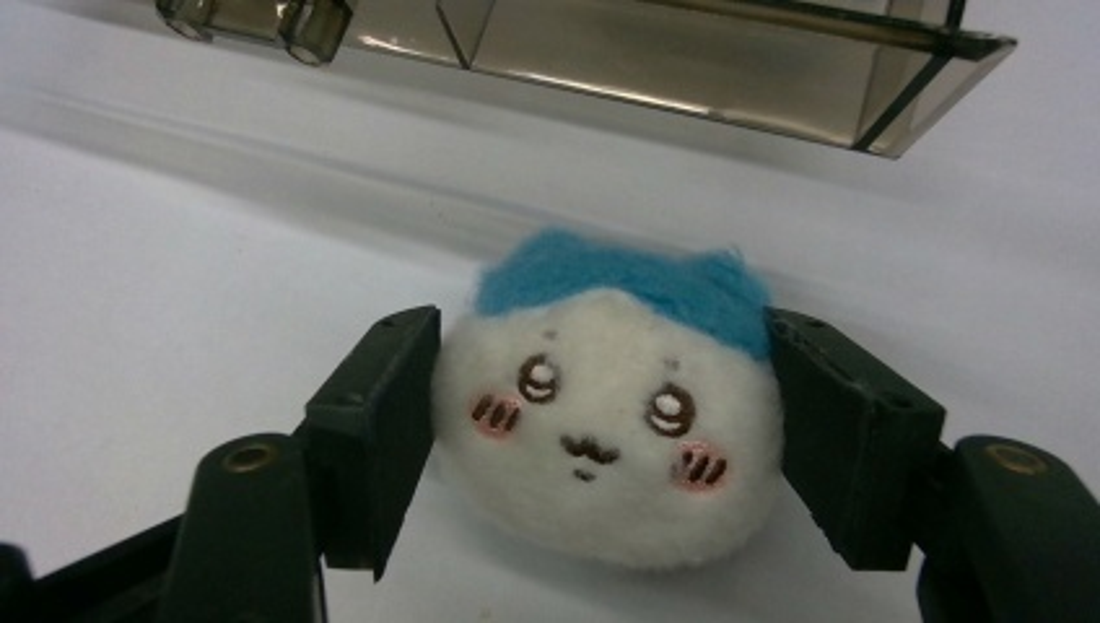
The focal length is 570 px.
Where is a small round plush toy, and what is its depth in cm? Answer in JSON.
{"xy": [608, 419], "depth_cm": 7.5}
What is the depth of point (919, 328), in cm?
11.6
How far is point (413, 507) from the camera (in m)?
0.12
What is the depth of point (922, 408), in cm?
6.4
